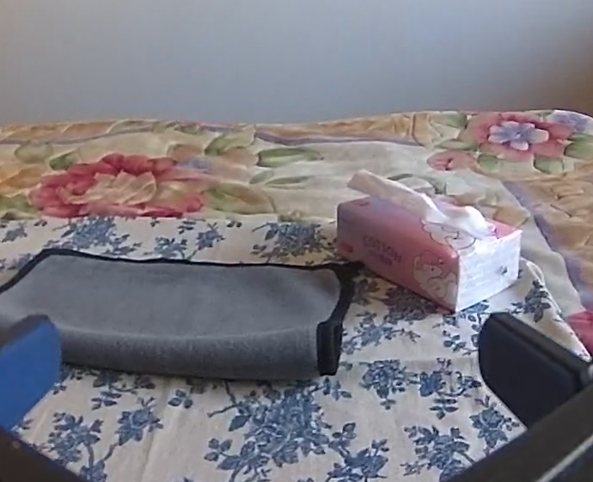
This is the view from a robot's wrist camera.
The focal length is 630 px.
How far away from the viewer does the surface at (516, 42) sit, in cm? 168.3 centimeters
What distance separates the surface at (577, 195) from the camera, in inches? 31.7 inches
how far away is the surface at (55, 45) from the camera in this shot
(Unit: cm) 175.6 centimeters
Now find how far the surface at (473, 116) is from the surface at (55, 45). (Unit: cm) 130.1 centimeters
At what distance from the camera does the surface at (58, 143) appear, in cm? 102.6 centimeters
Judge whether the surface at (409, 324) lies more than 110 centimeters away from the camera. no
